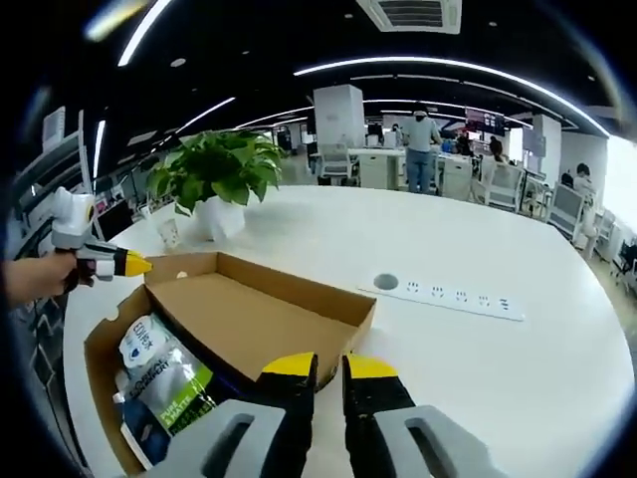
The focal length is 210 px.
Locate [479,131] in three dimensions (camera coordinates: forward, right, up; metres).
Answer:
(2.048, 2.167, 1.783)

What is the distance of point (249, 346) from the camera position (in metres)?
0.174

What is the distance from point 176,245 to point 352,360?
66.7 centimetres

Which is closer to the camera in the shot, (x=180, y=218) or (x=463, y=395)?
(x=463, y=395)

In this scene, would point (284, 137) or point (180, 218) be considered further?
point (284, 137)

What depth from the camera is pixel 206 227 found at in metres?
0.513

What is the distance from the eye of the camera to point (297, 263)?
405 mm

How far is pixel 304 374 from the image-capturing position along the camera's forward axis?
8.3cm

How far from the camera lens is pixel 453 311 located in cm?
26.2

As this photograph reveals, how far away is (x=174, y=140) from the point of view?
423.6 cm

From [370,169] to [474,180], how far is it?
1.480 metres

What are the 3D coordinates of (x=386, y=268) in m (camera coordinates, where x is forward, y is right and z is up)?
(0.367, 0.104, -0.023)

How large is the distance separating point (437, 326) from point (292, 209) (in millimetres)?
572

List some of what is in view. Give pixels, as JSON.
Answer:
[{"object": "white table", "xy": [518, 368]}]

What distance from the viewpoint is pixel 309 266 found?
0.394 m

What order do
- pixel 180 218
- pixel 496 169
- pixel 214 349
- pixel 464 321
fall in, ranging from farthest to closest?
pixel 496 169 > pixel 180 218 > pixel 464 321 > pixel 214 349

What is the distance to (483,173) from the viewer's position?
196.2 cm

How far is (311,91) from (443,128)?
3.689 m
